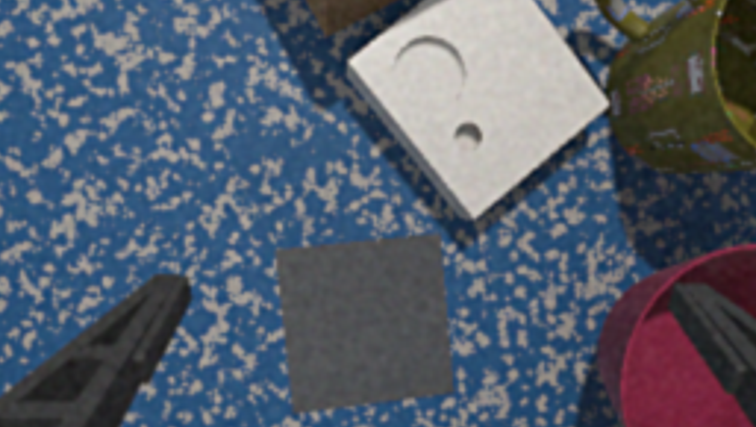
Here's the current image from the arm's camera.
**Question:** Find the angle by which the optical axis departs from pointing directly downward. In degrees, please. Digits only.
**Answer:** 5

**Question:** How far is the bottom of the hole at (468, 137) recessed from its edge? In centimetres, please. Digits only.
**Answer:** 0.9

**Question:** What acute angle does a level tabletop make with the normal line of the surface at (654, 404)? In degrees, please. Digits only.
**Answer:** 90

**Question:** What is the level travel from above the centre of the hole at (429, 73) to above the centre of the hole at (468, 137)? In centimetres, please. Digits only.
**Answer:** 3.1

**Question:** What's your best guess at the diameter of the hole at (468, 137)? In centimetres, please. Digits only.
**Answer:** 1.3

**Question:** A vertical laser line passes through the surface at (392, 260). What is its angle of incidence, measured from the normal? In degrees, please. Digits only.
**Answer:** 0

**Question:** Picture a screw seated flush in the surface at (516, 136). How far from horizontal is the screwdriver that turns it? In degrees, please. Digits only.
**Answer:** 90

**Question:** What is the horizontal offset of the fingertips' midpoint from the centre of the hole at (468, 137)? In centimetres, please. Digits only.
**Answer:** 6.2

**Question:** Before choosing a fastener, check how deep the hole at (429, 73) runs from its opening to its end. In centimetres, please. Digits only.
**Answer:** 0.5

